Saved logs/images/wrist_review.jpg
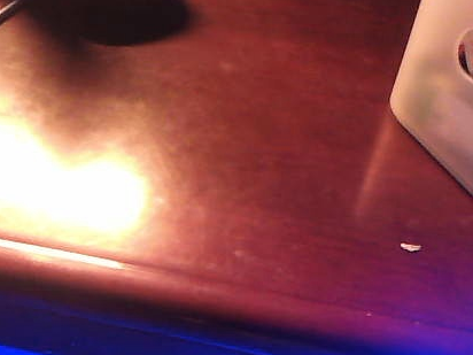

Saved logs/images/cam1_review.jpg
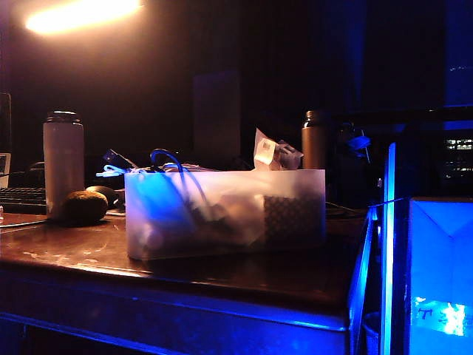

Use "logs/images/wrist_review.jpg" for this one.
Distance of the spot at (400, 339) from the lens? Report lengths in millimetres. 184
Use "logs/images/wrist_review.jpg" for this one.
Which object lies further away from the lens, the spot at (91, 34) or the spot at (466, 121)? spot at (91, 34)
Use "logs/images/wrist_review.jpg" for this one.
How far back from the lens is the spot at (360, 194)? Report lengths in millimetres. 233
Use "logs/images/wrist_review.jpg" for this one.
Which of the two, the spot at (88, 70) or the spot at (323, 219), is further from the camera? spot at (88, 70)
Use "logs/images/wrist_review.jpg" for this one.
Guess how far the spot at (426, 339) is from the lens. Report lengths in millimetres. 184
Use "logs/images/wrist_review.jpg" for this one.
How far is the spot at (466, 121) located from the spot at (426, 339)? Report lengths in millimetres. 97
